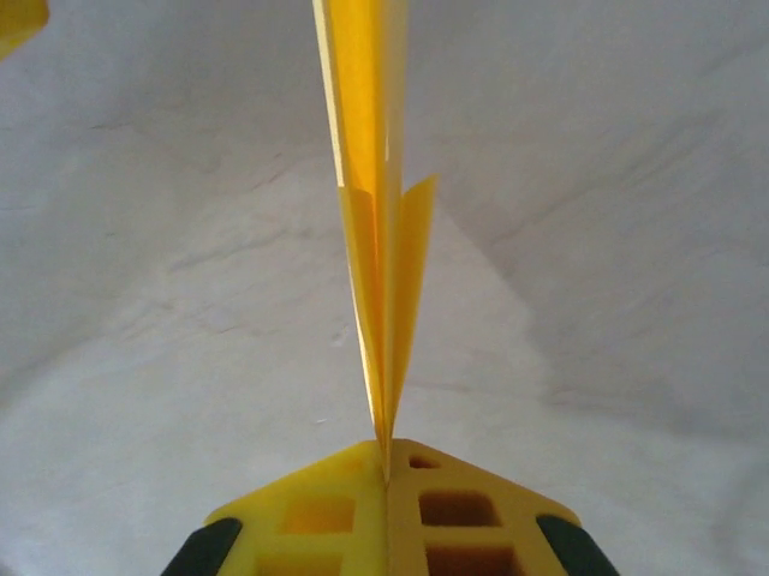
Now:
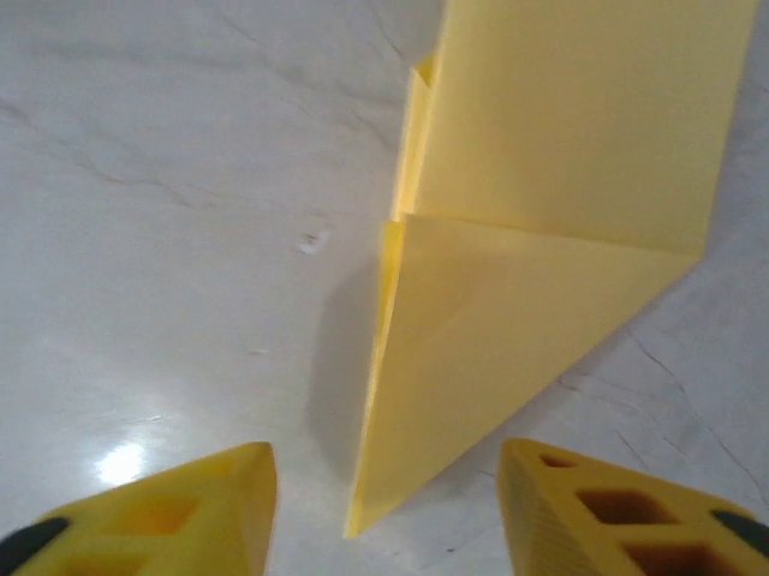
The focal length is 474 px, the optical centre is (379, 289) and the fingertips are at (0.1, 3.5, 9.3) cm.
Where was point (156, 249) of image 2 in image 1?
[248, 367]
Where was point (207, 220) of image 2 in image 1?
[273, 341]
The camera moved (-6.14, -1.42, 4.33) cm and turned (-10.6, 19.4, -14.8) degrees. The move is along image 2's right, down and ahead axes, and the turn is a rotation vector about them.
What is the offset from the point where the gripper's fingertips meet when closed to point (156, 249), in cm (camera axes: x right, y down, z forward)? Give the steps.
Same point in image 1: (248, 367)
Lens distortion: small
With the camera's turn undone = (248, 367) rotated by (10.6, -19.4, 14.8) degrees = (45, 219)
Disparity in x = 45 − 156 = -111 px
Pixels from centre = 45 − 379 = -334 px
Depth = (focal length × move right − pixels from centre × move ahead) ÷ disparity = (474 × (-6.14) − (-334) × 4.33) ÷ (-111) = (-2910.36 − (-1446.22)) ÷ (-111) = -1464.14 ÷ (-111) = 13.2 cm
Right of the camera = (x − centre x) × depth ÷ focal length = (156 − 379) × 13.2 ÷ 474 = -6.2 cm
Down from the camera = (y − centre y) × depth ÷ focal length = (249 − 289) × 13.2 ÷ 474 = -1.1 cm
From the fingertips = (right, down, depth) − fingertips = (-6.2, -1.1, 13.2) − (0.1, 3.5, 9.3) = (-6.3, -4.6, 3.9) cm
Between the fingers? no
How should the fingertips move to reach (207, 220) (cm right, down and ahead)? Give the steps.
Same point in image 1: (273, 341)
Lens distortion: small
With the camera's turn undone = (273, 341) rotated by (10.6, -19.4, 14.8) degrees = (84, 198)
Disparity in x = 84 − 207 = -123 px
Pixels from centre = 84 − 379 = -295 px
Depth = (focal length × move right − pixels from centre × move ahead) ÷ disparity = (474 × (-6.14) − (-295) × 4.33) ÷ (-123) = (-2910.36 − (-1277.35)) ÷ (-123) = -1633.01 ÷ (-123) = 13.3 cm
Right of the camera = (x − centre x) × depth ÷ focal length = (207 − 379) × 13.3 ÷ 474 = -4.8 cm
Down from the camera = (y − centre y) × depth ÷ focal length = (220 − 289) × 13.3 ÷ 474 = -1.9 cm
From the fingertips = (right, down, depth) − fingertips = (-4.8, -1.9, 13.3) − (0.1, 3.5, 9.3) = (-4.9, -5.4, 4.0) cm
Between the fingers? no
